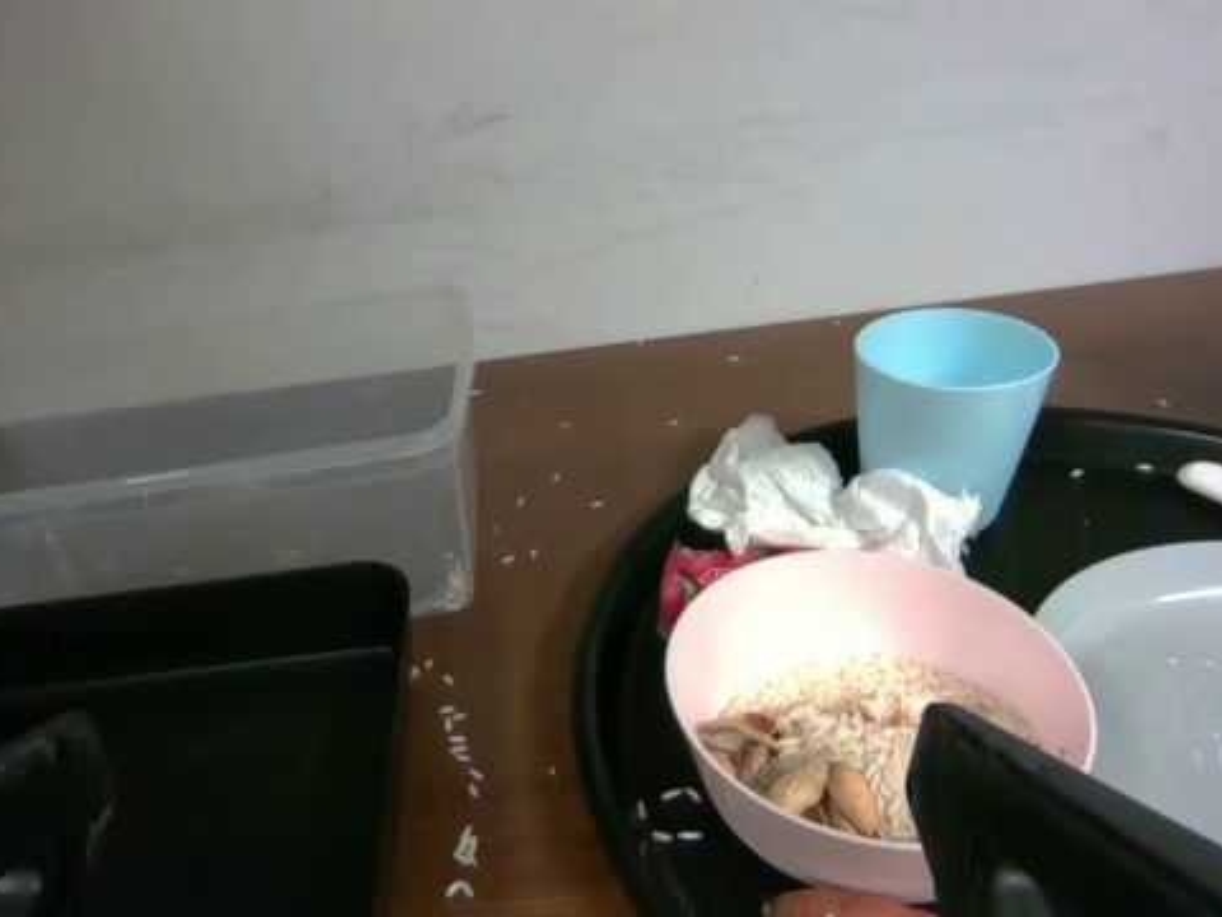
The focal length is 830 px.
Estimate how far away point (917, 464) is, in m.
0.349
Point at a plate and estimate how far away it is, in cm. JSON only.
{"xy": [1190, 622], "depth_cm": 30.6}
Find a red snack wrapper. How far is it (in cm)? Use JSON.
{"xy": [686, 561], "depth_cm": 36.2}
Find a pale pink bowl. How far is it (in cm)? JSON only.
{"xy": [815, 607], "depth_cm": 30.0}
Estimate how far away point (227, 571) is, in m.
0.356
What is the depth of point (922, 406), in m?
0.332
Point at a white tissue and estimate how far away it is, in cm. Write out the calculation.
Location: (772, 497)
Endpoints: (703, 466), (960, 565)
Span in the image = sqrt((960 - 703)^2 + (565 - 466)^2) = 275 px
Actual span ≈ 12.0 cm
Distance = focal length * actual span / span in the image = 830 * 12.0 / 275 = 36.2 cm
